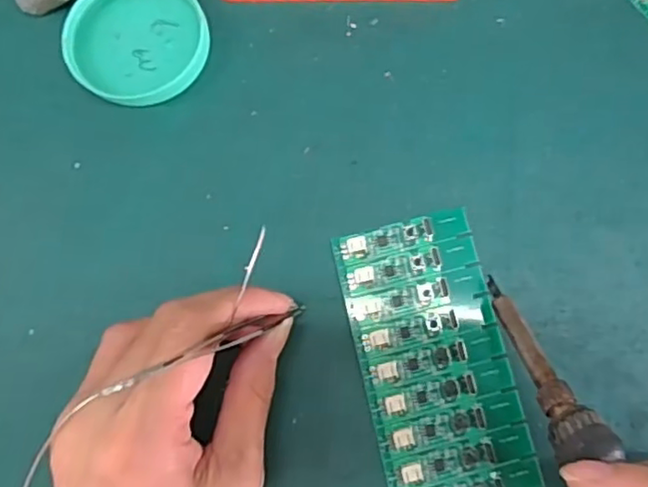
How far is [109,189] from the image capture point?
1.008 feet

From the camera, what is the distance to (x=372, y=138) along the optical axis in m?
0.290

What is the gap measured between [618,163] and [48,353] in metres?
0.276

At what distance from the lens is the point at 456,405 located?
0.870ft

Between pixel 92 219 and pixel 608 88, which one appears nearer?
pixel 608 88

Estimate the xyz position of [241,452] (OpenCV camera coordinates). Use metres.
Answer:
(-0.029, 0.076, 0.238)

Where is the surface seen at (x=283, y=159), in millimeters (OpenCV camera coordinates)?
(-19, -41, 296)

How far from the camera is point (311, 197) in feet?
0.955

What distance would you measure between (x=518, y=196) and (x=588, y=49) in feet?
0.283

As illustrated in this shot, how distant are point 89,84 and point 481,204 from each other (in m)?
0.199

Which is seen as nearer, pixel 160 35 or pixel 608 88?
pixel 608 88

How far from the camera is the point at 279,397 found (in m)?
0.280

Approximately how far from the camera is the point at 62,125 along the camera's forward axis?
0.315 metres

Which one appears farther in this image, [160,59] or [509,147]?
[160,59]

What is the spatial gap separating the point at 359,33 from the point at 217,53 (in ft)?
0.239

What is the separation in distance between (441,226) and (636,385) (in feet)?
0.363

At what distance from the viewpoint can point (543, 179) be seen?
0.897 ft

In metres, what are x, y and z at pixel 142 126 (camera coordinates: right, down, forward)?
(-0.088, -0.058, 0.310)

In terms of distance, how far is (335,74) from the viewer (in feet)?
0.974

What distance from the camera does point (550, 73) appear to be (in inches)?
11.04

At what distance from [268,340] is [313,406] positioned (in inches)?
1.86
